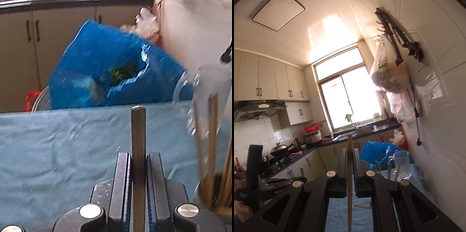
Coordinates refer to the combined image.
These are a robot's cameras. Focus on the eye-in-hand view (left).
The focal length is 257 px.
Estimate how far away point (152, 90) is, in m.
0.73
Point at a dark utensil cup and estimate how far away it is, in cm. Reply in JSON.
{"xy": [221, 197], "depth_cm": 35.0}
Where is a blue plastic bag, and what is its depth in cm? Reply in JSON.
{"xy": [109, 72], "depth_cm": 89.8}
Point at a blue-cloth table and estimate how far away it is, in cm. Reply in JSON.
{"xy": [25, 174], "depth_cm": 43.9}
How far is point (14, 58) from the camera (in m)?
1.41
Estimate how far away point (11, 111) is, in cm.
159.5
